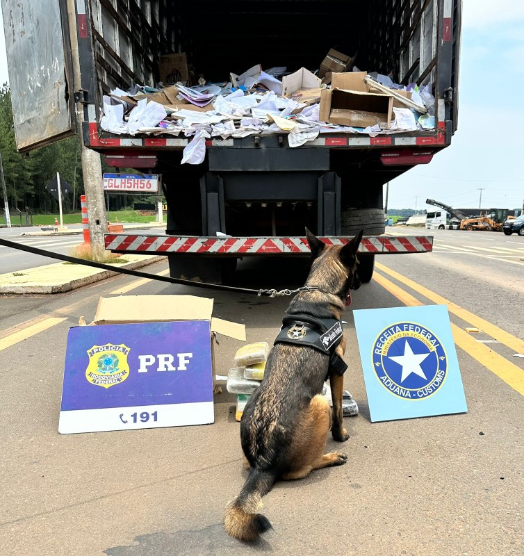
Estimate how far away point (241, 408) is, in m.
2.742
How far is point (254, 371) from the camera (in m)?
2.768
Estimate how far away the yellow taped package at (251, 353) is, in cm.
278.3
